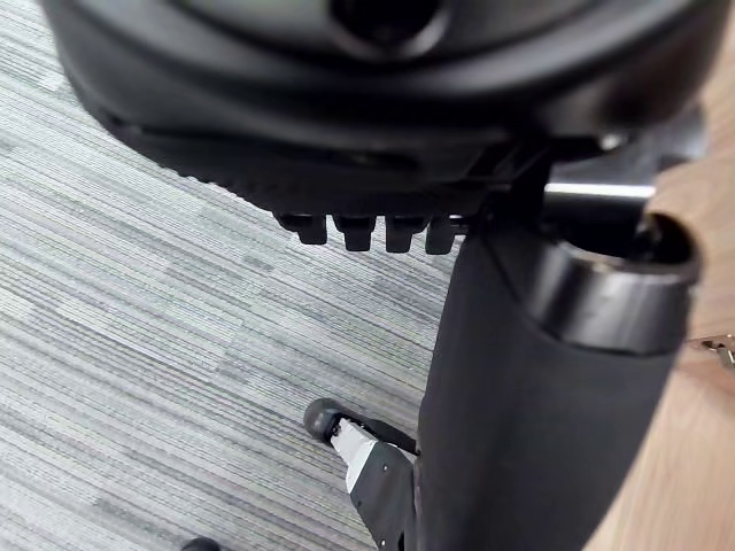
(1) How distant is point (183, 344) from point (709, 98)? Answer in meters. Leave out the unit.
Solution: 0.617
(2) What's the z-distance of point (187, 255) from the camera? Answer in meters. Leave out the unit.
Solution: 0.533
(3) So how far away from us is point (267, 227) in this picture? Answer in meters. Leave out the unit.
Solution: 0.555
